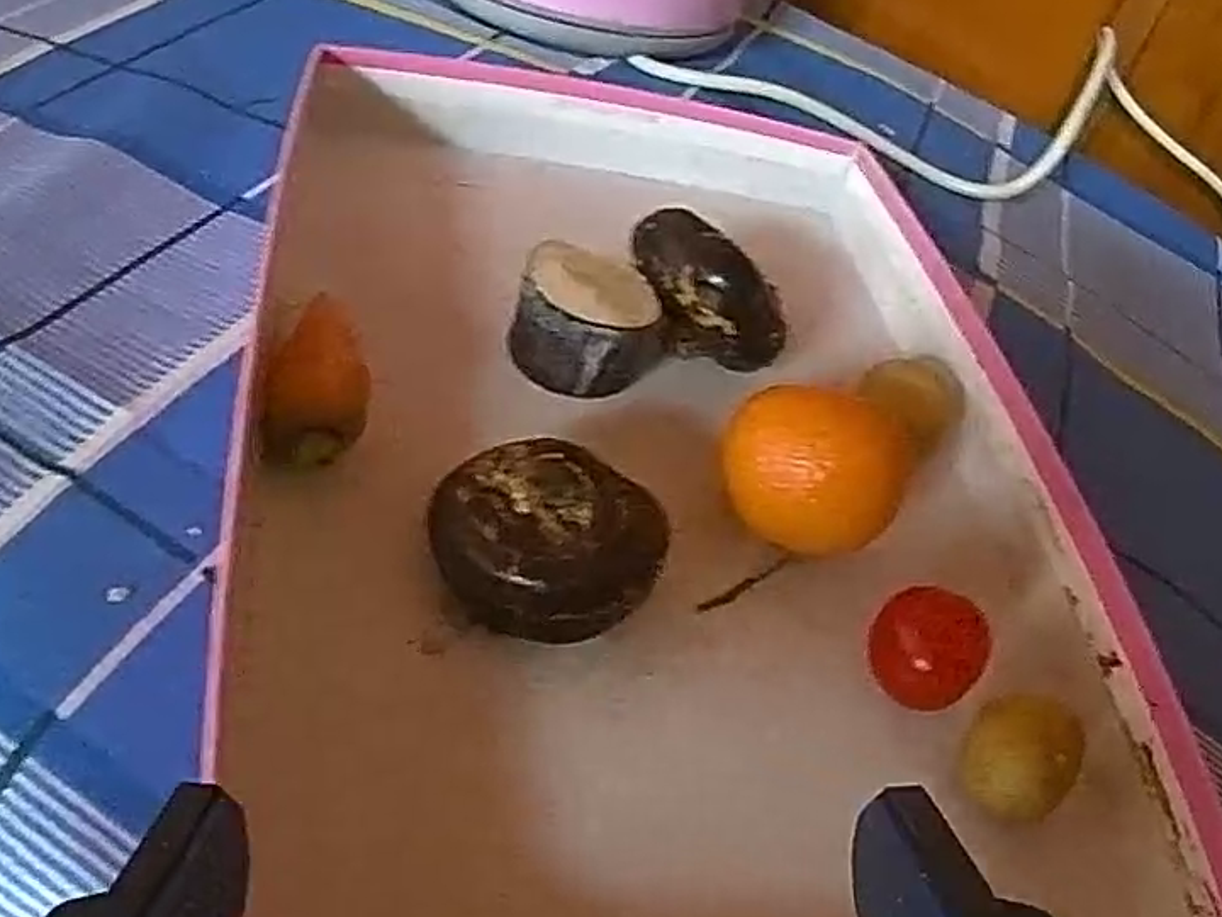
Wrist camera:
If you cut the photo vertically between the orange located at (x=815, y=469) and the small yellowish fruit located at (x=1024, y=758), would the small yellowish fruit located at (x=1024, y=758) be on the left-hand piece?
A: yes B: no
B

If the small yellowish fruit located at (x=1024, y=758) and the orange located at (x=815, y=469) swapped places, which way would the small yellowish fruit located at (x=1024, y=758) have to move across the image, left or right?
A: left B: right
A

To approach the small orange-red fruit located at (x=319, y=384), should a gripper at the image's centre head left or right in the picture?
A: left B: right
A

